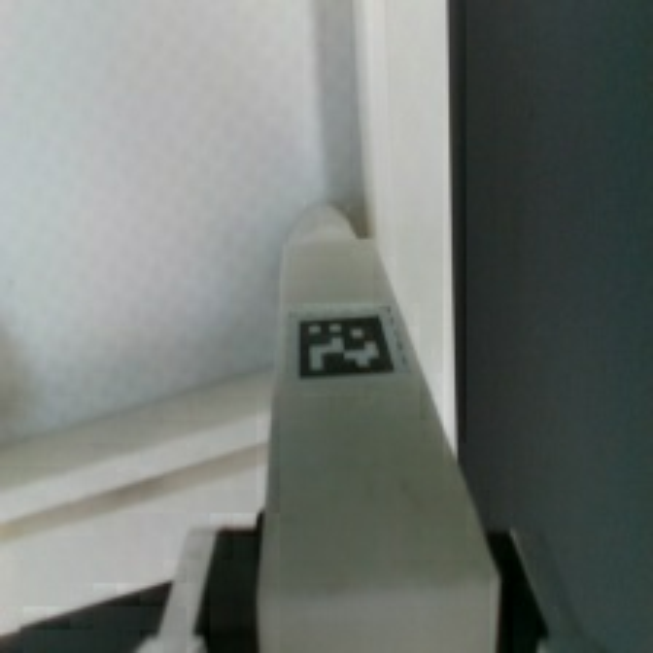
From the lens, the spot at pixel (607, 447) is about 22.2 centimeters away.
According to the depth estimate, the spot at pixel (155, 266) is 18.2 centimeters from the camera.
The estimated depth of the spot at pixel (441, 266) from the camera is 17.1 centimeters.
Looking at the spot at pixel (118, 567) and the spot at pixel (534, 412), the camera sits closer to the spot at pixel (118, 567).
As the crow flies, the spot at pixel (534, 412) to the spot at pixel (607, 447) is 4.0 centimeters.
